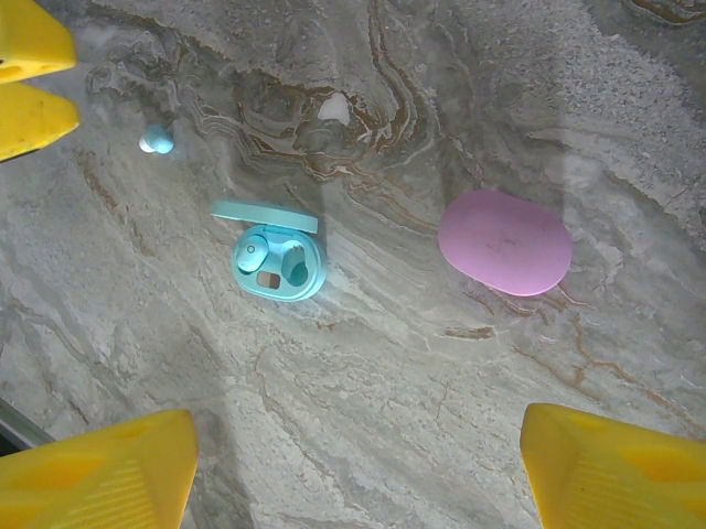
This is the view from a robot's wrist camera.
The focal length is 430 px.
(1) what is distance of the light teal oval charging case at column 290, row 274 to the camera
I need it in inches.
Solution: 9.5 in.
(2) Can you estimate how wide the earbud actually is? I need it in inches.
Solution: 0.6 in or so.
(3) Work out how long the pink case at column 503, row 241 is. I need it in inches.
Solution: Approximately 2.3 in.
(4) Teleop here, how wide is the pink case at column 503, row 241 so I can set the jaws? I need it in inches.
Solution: 1.6 in, roughly.
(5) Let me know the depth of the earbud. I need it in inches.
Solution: The earbud sits about 9.4 in away.
